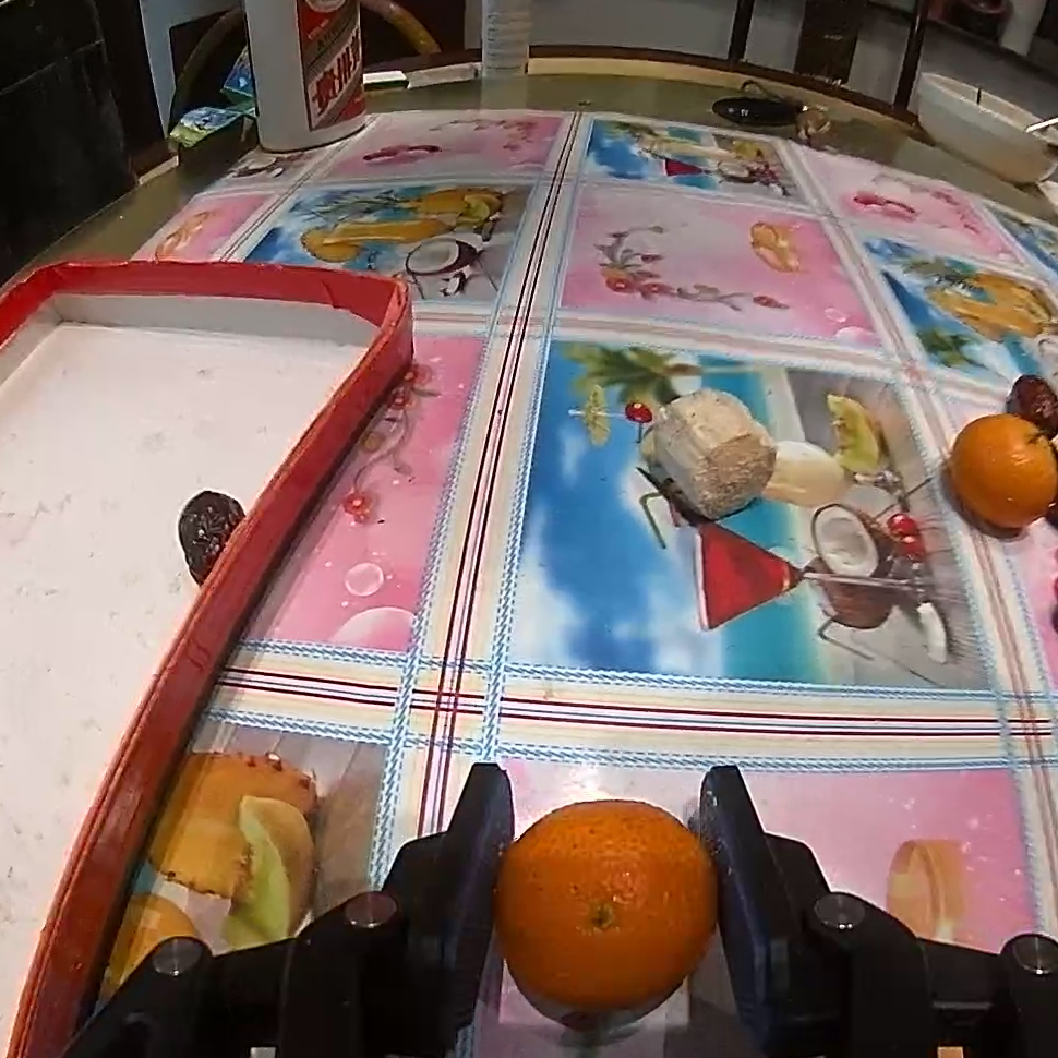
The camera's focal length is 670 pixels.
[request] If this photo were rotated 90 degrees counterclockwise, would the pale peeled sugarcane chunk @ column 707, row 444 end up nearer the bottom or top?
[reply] Top
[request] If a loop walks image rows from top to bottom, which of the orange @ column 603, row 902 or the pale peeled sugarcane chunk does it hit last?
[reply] The orange
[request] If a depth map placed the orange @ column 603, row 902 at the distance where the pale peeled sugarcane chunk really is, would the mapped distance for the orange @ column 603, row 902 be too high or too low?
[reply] Too high
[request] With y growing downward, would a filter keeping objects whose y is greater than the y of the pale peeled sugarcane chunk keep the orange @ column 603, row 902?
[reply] Yes
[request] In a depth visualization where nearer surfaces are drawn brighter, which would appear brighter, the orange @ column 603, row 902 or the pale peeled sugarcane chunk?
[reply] The orange
